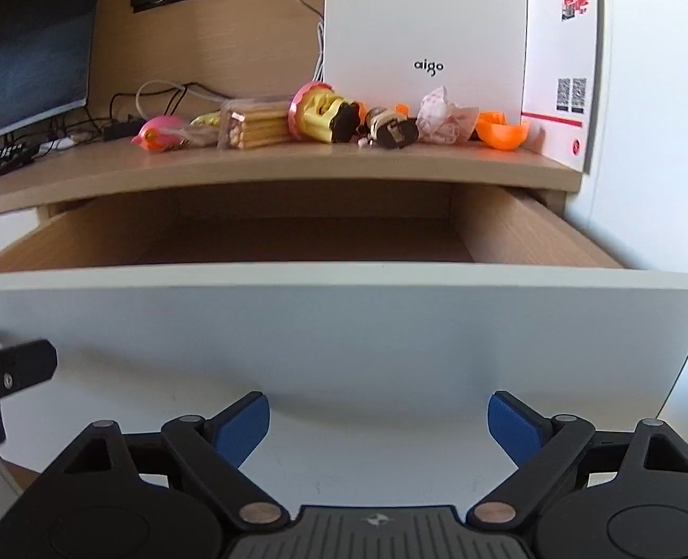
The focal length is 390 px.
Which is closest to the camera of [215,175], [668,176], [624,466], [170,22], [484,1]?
[624,466]

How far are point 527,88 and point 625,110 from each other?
17.2 centimetres

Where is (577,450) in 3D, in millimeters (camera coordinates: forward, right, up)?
(66, 48, -36)

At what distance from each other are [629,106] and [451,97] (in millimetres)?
207

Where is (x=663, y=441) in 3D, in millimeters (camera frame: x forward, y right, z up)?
(63, 73, -37)

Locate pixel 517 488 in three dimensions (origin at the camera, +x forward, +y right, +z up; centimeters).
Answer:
(5.7, 3.0, -3.7)

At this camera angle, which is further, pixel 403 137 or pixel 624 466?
pixel 403 137

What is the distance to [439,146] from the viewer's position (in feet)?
1.038

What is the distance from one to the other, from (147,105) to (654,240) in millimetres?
954

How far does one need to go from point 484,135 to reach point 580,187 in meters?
0.104

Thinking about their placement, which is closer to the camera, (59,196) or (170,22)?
(59,196)

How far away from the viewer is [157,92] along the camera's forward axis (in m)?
0.761

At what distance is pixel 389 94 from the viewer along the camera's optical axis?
1.223 ft

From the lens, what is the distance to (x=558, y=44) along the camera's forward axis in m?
0.263

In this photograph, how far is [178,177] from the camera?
27.6cm

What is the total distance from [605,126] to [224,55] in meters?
0.774

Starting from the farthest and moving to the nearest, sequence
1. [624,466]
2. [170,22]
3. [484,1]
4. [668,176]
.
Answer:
[170,22] > [484,1] > [668,176] > [624,466]

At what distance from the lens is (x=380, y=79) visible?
0.366m

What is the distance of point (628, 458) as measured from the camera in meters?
0.059

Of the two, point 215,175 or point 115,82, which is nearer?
point 215,175

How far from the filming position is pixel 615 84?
0.203 metres

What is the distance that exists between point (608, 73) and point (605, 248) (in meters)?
0.132

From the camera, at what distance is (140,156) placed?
13.37 inches
